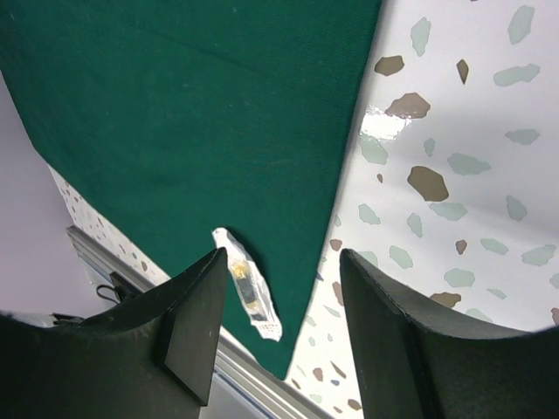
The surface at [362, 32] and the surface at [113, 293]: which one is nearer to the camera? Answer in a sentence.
I'd say the surface at [362, 32].

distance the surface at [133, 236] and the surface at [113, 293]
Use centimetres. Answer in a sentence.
They're about 22.2 centimetres apart.

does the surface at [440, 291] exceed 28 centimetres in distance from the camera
no

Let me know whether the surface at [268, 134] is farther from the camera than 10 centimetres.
yes

